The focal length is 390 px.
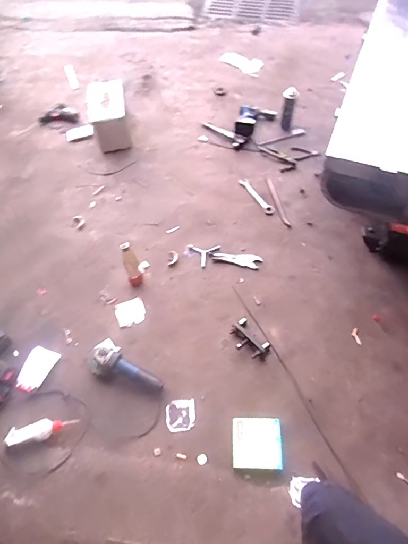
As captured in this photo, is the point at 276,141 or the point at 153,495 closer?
the point at 153,495

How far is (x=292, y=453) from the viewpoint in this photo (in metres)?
1.270

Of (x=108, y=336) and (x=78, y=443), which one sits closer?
(x=78, y=443)

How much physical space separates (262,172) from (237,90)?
750mm

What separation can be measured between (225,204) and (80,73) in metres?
1.458

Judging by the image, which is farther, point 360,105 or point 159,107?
point 159,107

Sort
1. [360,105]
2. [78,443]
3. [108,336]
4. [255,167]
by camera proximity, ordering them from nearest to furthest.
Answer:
[78,443]
[108,336]
[360,105]
[255,167]

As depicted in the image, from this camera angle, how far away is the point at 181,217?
6.165 feet

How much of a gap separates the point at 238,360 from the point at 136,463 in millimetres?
484

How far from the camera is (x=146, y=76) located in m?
2.540

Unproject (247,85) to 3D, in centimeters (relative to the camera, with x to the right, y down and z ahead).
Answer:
(26.4, -113.7, 238.3)

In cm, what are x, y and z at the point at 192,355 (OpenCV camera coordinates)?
(-4.5, 31.6, 147.8)

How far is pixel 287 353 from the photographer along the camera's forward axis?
1.404 m

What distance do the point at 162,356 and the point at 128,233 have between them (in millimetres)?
604

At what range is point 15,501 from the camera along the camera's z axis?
3.953 feet

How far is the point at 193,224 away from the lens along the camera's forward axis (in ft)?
6.010

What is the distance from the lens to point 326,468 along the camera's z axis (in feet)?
4.086

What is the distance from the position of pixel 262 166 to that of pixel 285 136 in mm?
257

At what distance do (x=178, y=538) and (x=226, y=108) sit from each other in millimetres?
2108

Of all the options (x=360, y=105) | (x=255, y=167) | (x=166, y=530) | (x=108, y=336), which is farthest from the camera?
(x=255, y=167)

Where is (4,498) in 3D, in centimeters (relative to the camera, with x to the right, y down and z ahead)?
(-61.1, 69.4, 120.0)

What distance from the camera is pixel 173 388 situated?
1401 mm

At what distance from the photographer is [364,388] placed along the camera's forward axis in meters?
1.382
